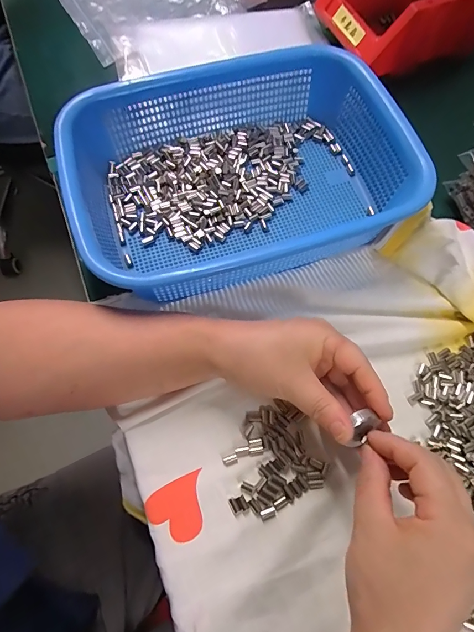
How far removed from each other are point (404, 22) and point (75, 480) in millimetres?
600

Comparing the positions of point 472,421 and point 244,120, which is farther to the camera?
point 244,120

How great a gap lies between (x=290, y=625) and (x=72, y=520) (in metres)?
0.248

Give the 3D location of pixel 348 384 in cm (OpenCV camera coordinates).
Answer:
(8.0, 4.9, 26.2)

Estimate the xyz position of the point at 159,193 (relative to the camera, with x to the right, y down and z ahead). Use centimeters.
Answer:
(-7.5, -11.8, 35.7)

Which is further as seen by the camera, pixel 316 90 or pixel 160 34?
pixel 160 34

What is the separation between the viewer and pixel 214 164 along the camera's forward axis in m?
0.367

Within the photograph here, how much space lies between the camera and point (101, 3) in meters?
0.483

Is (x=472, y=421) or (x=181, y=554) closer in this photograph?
(x=181, y=554)

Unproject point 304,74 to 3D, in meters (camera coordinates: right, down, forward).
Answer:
(0.067, -0.238, 0.363)

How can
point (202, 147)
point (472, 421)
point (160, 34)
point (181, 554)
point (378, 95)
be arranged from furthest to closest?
point (160, 34) → point (202, 147) → point (378, 95) → point (472, 421) → point (181, 554)

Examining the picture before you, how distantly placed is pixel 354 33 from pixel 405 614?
0.519 m

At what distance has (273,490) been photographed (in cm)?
27.4

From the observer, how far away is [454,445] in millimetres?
281

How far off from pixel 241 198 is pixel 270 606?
1.091ft

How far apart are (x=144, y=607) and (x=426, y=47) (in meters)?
0.699

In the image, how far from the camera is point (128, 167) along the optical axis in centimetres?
37.7

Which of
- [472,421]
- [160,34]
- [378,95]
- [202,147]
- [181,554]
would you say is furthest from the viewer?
[160,34]

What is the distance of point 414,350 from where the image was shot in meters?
0.317

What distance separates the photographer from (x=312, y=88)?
37.5 cm

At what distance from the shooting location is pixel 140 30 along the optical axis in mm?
434

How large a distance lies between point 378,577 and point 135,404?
0.201m

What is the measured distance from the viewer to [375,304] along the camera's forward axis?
12.65 inches
